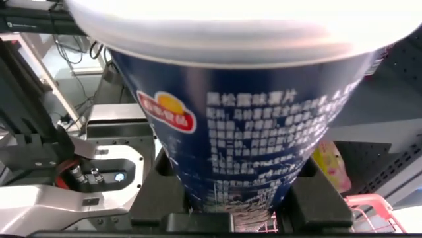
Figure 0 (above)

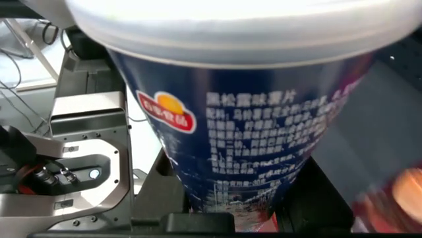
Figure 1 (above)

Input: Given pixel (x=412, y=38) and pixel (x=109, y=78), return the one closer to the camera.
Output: pixel (x=412, y=38)
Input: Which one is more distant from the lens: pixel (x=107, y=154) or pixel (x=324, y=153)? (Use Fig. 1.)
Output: pixel (x=107, y=154)
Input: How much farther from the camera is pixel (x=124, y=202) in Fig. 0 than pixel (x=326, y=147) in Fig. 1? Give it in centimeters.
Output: 6.0 cm
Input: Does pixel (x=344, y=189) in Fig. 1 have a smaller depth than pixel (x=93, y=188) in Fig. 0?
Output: yes
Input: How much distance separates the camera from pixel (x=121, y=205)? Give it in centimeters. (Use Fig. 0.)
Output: ~36.1 cm
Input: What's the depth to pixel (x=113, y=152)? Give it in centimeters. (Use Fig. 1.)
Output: ~43.3 cm
